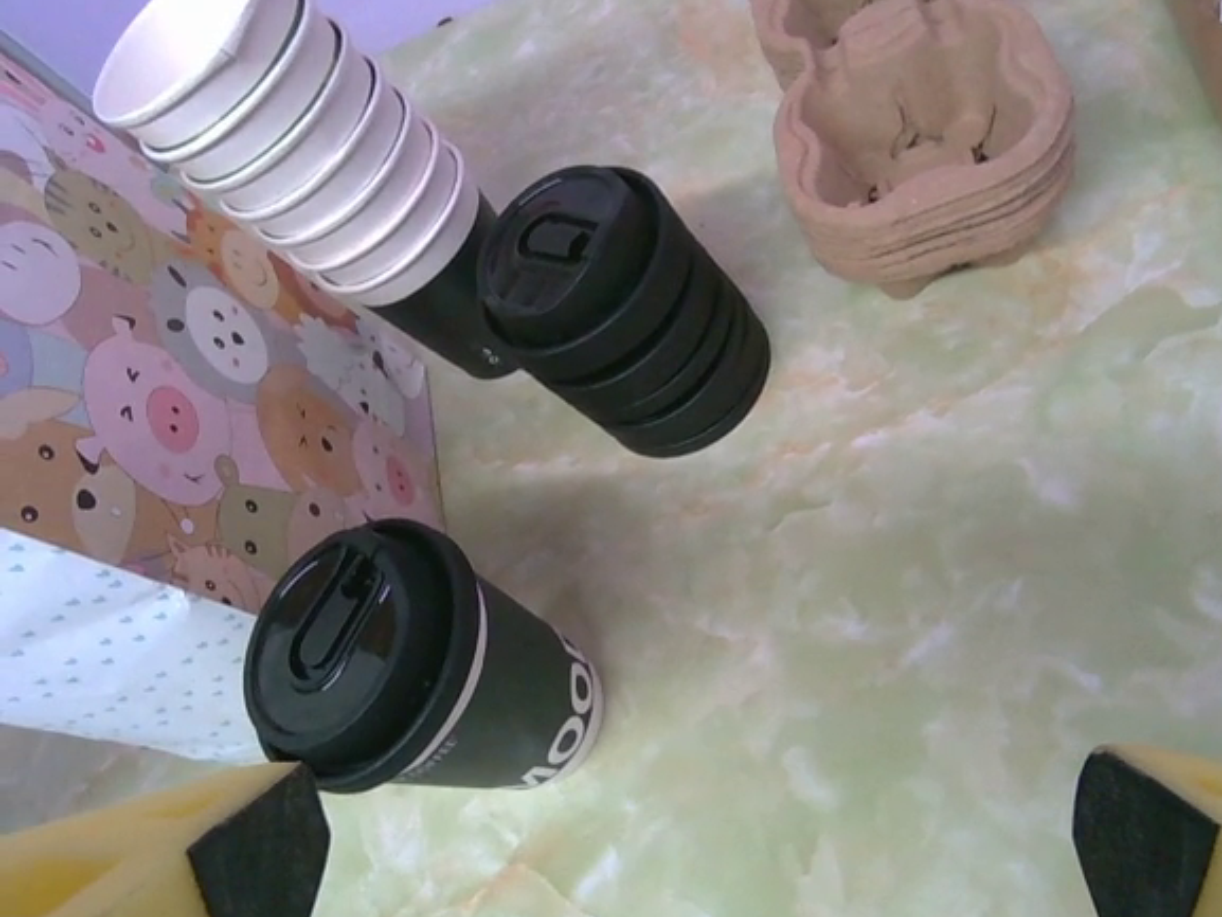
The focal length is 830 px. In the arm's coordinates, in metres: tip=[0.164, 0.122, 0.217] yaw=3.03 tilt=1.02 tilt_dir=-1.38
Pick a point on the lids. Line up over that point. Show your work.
Lids: at (625, 312)
Spot straight below the gripper: (1002, 878)
Offset right in the image ~ -0.079 m
Offset up in the image ~ 0.186 m
Image right, in the arm's axes = (cos(yaw), sin(yaw)) = (cos(3.03), sin(3.03)) = (-0.994, 0.111)
Image up, in the arm's axes = (-sin(yaw), cos(yaw)) = (-0.111, -0.994)
Move = offset right * image right + offset up * image up = -0.079 * (-0.994, 0.111) + 0.186 * (-0.111, -0.994) = (0.058, -0.194) m
Goal = tip + move = (0.164, 0.122) + (0.058, -0.194) = (0.222, -0.072) m
Distance to move = sqrt(0.058**2 + (-0.194)**2) = 0.202 m
Lined up already (within 0.02 m)? 0.202 >= 0.02, so no
